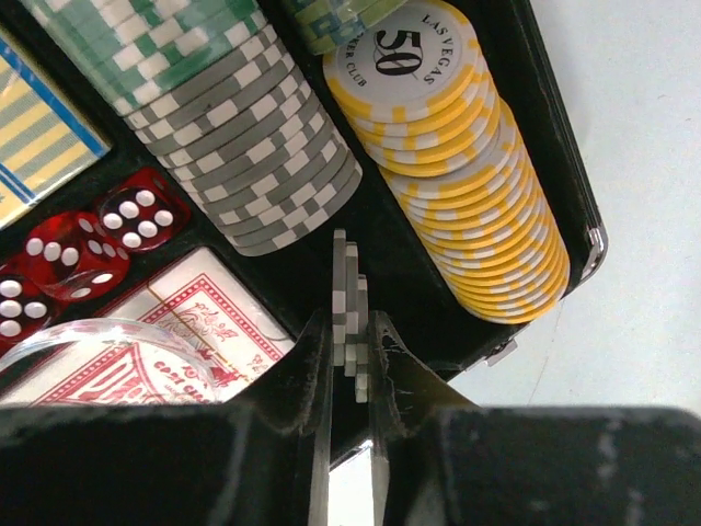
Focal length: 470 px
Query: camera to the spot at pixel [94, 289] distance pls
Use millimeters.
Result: 125 millimeters or so.
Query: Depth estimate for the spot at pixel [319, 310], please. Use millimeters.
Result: Estimated at 144 millimeters.
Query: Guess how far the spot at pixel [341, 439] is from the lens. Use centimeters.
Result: The depth is 15.6 centimeters.
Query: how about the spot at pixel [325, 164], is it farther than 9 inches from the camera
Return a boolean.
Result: False
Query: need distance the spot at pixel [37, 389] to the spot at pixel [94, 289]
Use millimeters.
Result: It's about 33 millimeters.
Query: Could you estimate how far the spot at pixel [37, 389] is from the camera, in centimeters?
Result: Looks like 12.8 centimeters.
